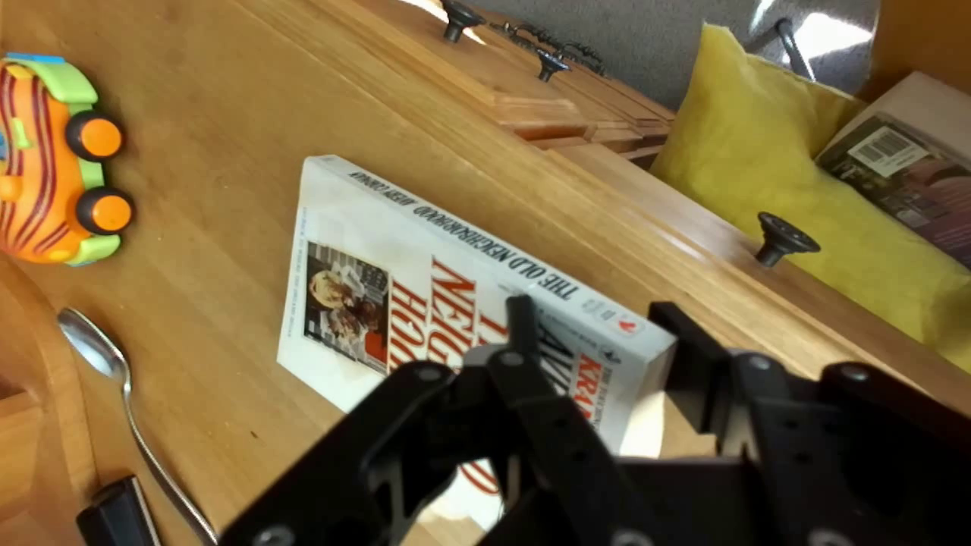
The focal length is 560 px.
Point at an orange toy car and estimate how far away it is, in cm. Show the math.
Location: (53, 167)
Edge pixels: (67, 61), (67, 264)
Apparent size = 264 - 61 = 203 px
Real size ≈ 11.8 cm
Distance = focal length * real size / apparent size = 560 * 11.8 / 203 = 32.6 cm
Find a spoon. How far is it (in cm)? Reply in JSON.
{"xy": [93, 345], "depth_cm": 38.1}
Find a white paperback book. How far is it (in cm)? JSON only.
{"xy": [413, 254], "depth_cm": 19.3}
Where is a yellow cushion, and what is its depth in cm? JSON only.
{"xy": [796, 182], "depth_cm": 40.5}
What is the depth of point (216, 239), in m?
0.313
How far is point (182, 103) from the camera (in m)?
0.301
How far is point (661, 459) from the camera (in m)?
0.097
